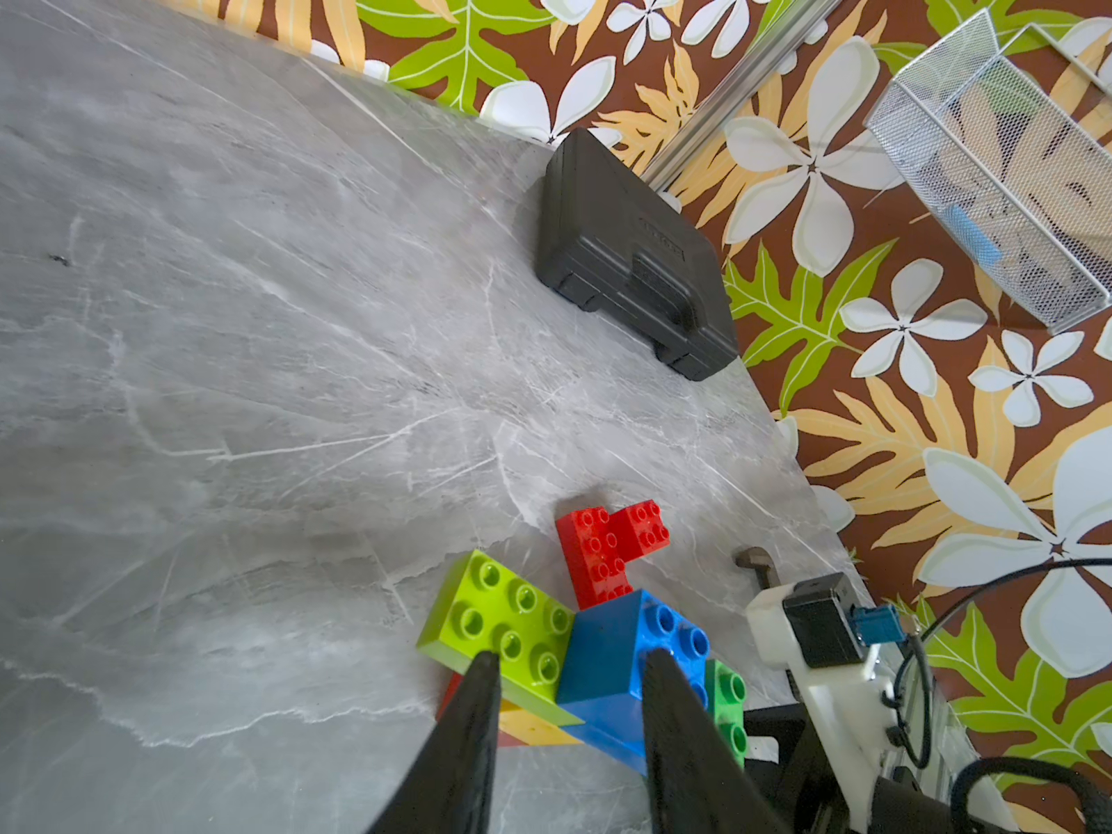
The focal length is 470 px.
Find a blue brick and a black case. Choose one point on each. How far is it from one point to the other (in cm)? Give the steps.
Blue brick: at (626, 627), depth: about 15.2 cm
Black case: at (626, 259), depth: about 42.0 cm
Gap in the image plane: about 19.7 cm
Depth gap = 42.0 - 15.2 = 26.8 cm
Distance = sqrt(gap in the image plane^2 + depth gap^2) = sqrt(19.7^2 + 26.8^2) = 33.3 cm
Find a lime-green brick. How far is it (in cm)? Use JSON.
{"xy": [492, 613], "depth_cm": 16.1}
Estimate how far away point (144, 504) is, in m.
0.191
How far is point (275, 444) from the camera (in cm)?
23.2
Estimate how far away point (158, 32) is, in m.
0.292
